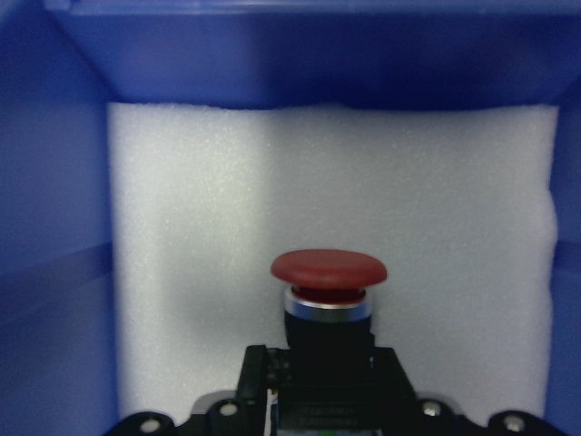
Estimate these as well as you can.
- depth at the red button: 5.5 inches
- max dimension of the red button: 1.6 inches
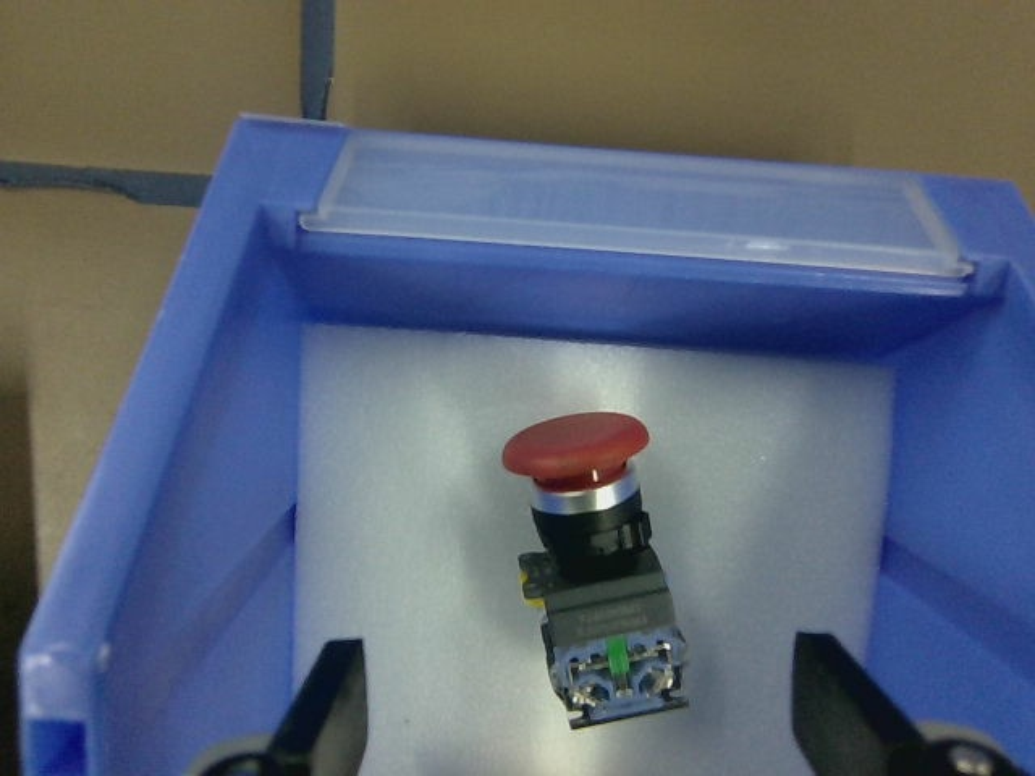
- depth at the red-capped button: 7.4 inches
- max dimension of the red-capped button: 1.5 inches
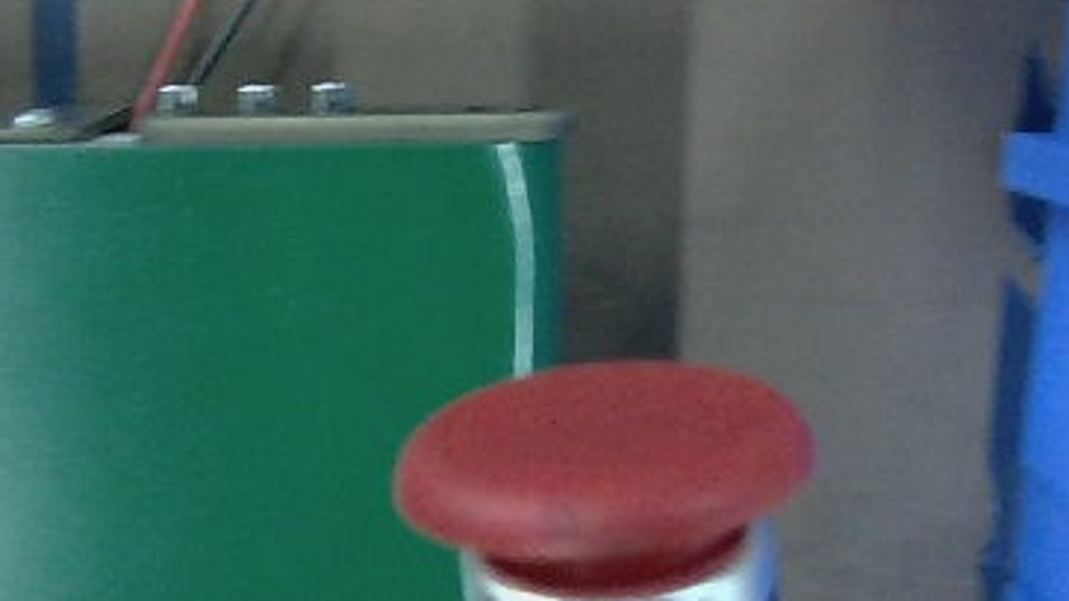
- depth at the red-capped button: 5.4 inches
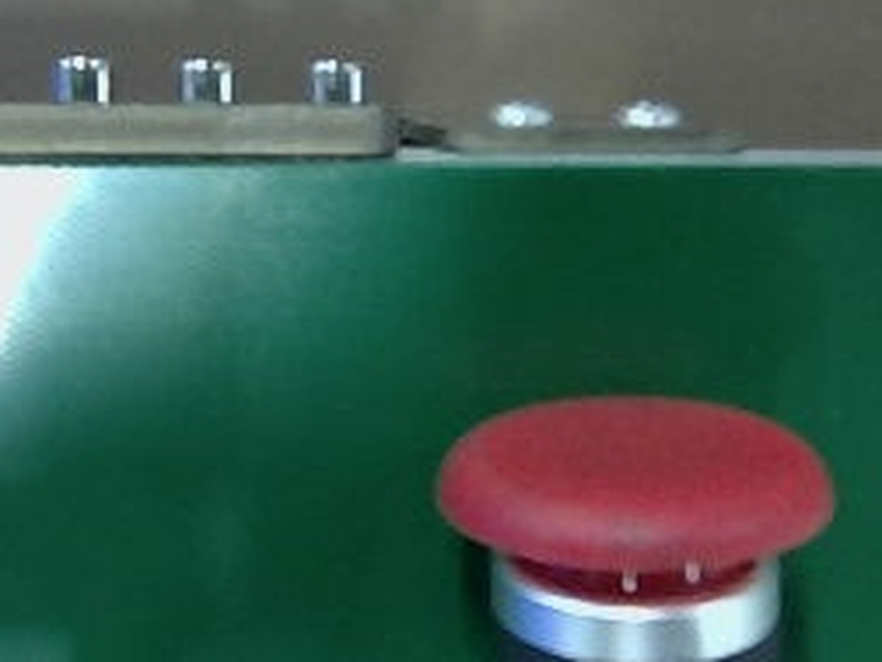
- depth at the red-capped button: 6.9 inches
